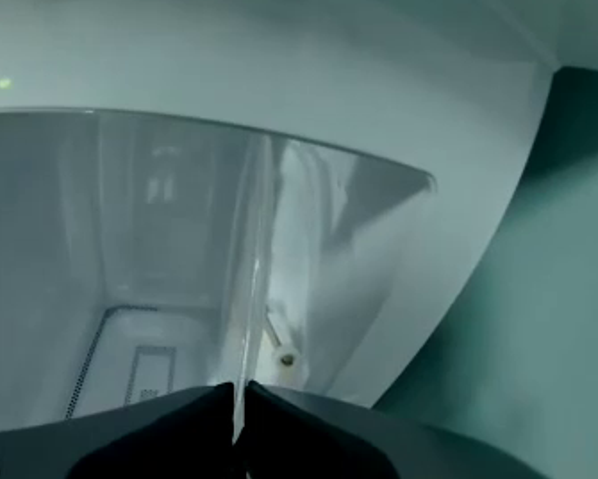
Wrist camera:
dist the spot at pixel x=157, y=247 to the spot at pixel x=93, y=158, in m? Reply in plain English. 0.13 m or so.
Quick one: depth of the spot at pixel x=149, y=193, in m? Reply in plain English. Estimated at 0.28 m.
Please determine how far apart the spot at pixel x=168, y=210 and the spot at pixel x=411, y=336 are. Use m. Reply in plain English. 0.29 m or so.
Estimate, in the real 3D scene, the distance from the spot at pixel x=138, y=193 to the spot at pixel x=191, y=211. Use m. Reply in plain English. Approximately 0.07 m.
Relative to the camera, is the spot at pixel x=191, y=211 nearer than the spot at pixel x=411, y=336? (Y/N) N.
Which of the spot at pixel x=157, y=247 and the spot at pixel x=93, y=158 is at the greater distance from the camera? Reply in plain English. The spot at pixel x=157, y=247 is more distant.
